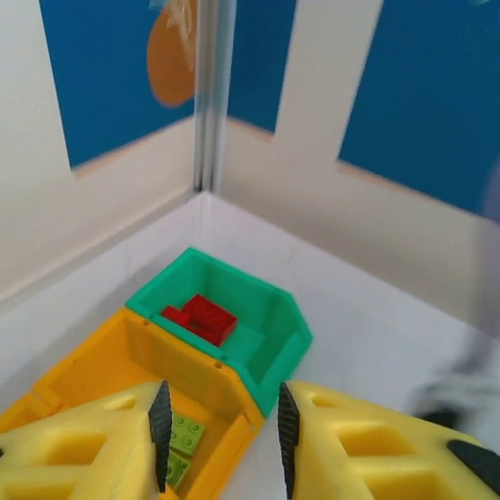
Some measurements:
Should a person facing the camera turn left to look at the orange bin near [92, 375]?
A. yes
B. no
B.
If you had to point to where the orange bin near [92, 375] is, would you point right or left of centre?
A. left
B. right
A.
